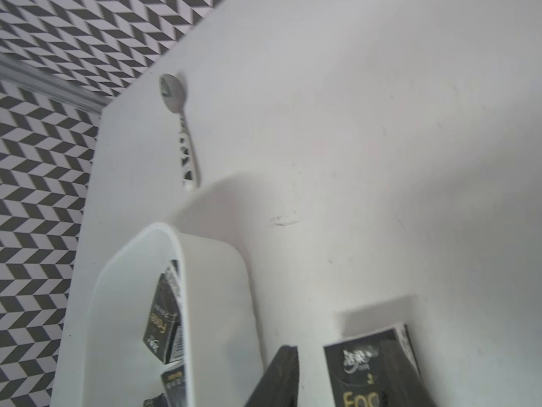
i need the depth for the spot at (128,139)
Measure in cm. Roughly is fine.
46cm.

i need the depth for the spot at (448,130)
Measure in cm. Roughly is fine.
14cm.

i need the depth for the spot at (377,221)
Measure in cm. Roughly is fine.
16cm.

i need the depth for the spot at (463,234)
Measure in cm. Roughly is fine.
13cm.

